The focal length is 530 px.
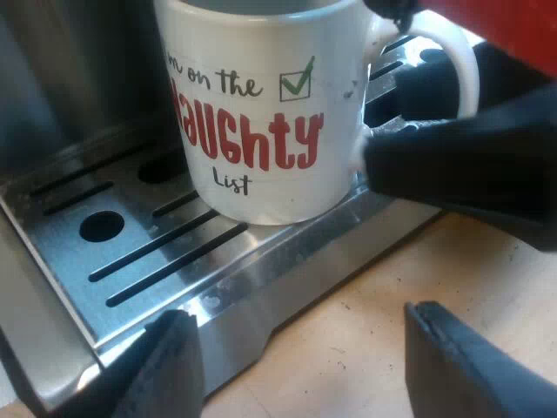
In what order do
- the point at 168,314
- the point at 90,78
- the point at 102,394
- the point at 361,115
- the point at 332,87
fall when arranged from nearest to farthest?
1. the point at 102,394
2. the point at 168,314
3. the point at 332,87
4. the point at 361,115
5. the point at 90,78

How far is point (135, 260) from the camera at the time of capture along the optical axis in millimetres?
218

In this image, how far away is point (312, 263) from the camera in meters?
0.226

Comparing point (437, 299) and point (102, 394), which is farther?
point (437, 299)

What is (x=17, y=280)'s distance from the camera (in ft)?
0.702

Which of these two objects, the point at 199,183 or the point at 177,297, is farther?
the point at 199,183

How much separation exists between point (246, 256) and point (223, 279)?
0.015 meters

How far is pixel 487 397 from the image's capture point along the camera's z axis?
76 millimetres

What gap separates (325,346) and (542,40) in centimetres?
18.9

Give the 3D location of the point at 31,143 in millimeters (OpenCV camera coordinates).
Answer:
(-119, -37, 251)

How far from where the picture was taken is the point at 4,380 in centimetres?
18.7

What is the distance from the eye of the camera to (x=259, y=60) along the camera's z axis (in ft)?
0.561

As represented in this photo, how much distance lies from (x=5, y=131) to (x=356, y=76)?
0.159 meters

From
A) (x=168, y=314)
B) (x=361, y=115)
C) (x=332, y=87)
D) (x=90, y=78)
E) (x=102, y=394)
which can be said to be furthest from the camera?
(x=90, y=78)

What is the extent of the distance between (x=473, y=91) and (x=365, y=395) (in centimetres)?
13.4

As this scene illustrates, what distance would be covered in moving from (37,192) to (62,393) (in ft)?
0.339

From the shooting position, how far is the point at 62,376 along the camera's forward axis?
7.26 inches

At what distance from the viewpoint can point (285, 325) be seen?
0.257m

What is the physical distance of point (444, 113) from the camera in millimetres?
218

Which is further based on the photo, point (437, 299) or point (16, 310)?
point (437, 299)

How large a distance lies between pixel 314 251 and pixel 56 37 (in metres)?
0.145

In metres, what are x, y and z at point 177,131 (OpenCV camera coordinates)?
(-0.056, -0.047, 0.277)

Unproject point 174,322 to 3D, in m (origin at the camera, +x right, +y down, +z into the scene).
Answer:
(-0.022, 0.020, 0.107)
